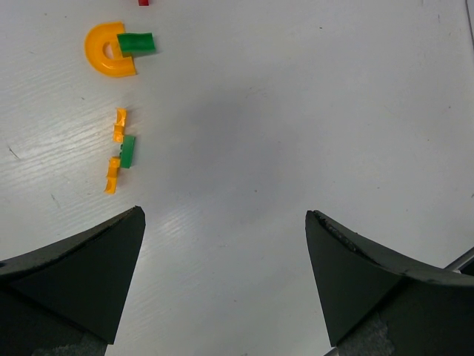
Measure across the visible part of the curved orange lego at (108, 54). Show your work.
Real size: about 4.6 cm
Edge pixels: (100, 25), (114, 76)
Size in the image = sqrt((114 - 100)^2 + (76 - 25)^2) = 53 px
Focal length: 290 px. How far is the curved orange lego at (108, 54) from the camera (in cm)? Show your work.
Depth = focal length * real size / size in the image = 290 * 4.6 / 53 = 25.2 cm
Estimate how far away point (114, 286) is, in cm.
11.5
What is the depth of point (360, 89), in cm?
36.8
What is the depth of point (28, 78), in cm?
26.2
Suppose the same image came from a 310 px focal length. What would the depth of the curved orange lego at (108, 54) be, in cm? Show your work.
Depth = focal length * real size / size in the image = 310 * 4.6 / 53 = 26.9 cm
